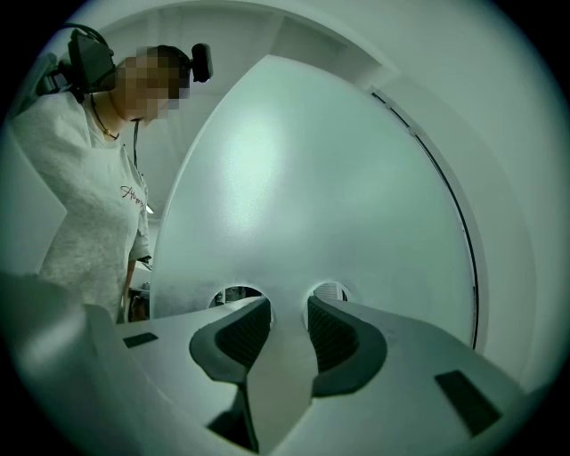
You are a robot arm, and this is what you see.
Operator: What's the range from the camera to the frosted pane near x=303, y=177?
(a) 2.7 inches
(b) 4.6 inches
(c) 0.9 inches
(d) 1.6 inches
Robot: (b) 4.6 inches
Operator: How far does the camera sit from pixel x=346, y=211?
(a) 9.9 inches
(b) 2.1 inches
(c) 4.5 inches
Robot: (c) 4.5 inches
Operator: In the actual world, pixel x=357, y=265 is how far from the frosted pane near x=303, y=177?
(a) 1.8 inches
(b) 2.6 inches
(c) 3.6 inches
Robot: (c) 3.6 inches
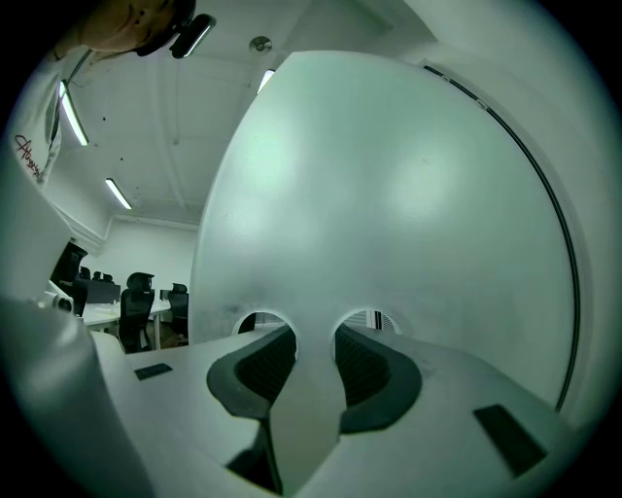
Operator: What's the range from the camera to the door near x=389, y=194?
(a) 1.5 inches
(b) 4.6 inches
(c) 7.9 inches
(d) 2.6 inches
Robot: (b) 4.6 inches
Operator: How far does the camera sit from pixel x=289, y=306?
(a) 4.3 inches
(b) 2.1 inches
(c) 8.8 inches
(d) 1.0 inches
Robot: (a) 4.3 inches
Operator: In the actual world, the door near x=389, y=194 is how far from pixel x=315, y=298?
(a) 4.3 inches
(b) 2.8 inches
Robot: (a) 4.3 inches
